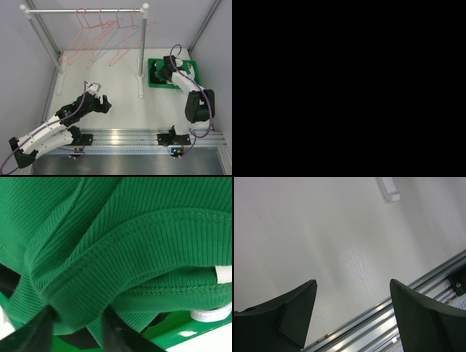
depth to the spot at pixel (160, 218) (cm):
9.3
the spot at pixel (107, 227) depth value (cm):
9.8
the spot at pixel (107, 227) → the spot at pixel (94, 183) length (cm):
1.7
